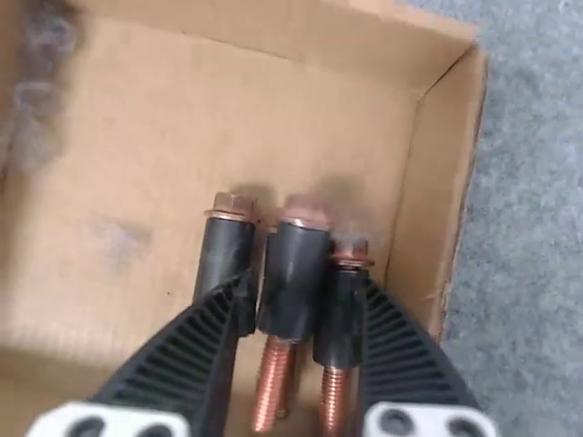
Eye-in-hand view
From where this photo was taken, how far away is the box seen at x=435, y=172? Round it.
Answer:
roughly 6 in
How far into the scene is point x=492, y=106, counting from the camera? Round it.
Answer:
roughly 7 in
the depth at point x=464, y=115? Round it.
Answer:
roughly 6 in
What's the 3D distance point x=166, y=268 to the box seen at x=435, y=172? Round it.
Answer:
roughly 4 in
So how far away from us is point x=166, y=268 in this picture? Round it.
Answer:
roughly 6 in
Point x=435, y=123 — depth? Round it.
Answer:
roughly 6 in
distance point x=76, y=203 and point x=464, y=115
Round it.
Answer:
roughly 6 in
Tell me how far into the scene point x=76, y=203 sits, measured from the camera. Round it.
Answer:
roughly 6 in
